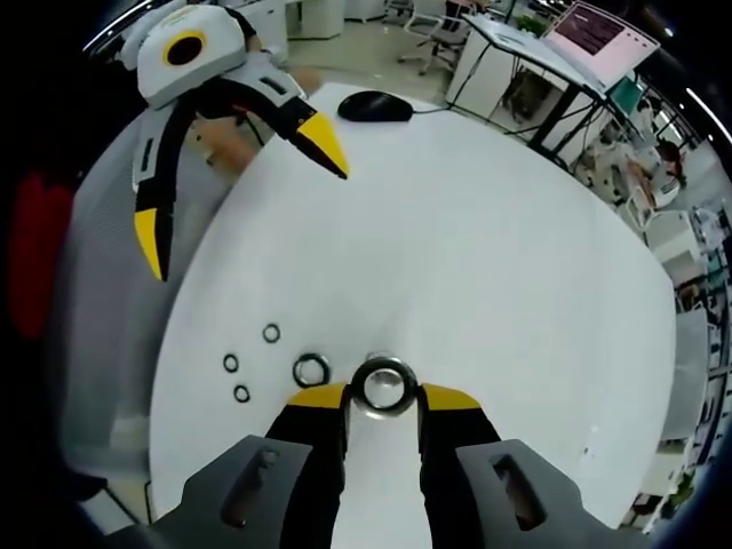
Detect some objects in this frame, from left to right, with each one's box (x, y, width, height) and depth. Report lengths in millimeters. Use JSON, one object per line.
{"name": "white desk", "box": [151, 112, 524, 437], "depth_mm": 249}
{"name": "black computer mouse", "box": [337, 90, 77, 32], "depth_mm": 276}
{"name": "small black ring", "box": [350, 357, 69, 60], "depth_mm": 127}

